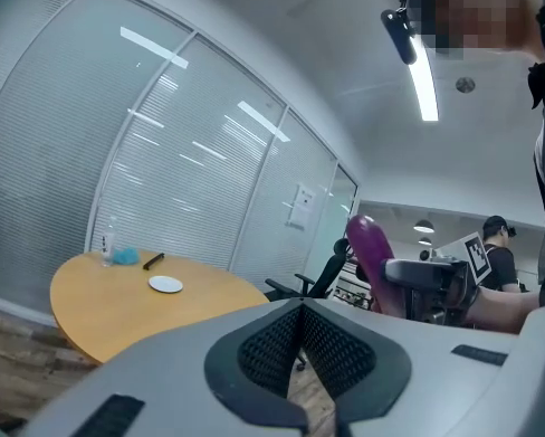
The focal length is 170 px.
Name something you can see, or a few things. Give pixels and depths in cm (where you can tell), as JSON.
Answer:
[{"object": "eggplant", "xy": [372, 262], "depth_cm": 17.3}, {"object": "table", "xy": [143, 303]}]

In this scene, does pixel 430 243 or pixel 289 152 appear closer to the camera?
pixel 289 152

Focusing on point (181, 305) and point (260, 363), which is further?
point (181, 305)

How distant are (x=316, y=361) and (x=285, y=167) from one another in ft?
5.890

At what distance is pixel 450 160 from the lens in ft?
5.961

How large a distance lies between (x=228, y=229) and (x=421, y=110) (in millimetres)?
2468

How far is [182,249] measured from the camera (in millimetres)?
1264

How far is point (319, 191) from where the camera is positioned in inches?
85.85

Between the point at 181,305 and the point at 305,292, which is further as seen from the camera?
the point at 305,292

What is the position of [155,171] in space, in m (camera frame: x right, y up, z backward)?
(-0.819, 0.316, -1.067)

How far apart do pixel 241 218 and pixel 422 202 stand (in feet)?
8.910

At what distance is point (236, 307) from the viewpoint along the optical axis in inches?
29.88

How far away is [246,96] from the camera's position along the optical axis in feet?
4.400

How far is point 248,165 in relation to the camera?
1.500 m

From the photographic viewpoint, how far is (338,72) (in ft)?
5.569

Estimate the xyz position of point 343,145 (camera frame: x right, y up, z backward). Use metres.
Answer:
(1.082, 1.145, -2.349)

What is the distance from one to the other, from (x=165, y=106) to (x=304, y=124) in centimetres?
143.1

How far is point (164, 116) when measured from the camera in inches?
40.04
